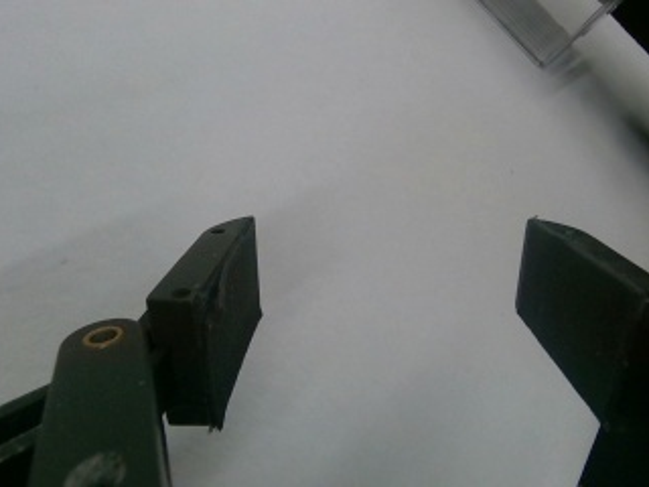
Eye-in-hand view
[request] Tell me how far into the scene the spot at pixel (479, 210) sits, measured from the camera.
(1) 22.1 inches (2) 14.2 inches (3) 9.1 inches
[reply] (3) 9.1 inches
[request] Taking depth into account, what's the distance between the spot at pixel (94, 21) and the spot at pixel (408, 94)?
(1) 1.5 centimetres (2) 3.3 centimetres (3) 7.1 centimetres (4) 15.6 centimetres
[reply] (4) 15.6 centimetres
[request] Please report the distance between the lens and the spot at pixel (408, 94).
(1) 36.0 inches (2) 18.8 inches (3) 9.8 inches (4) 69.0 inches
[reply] (3) 9.8 inches
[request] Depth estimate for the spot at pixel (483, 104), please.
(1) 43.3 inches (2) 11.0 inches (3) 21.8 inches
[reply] (2) 11.0 inches
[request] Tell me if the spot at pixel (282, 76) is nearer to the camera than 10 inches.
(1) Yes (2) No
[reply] (1) Yes
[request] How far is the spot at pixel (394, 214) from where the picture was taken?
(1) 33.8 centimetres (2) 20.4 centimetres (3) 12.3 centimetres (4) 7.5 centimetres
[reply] (2) 20.4 centimetres
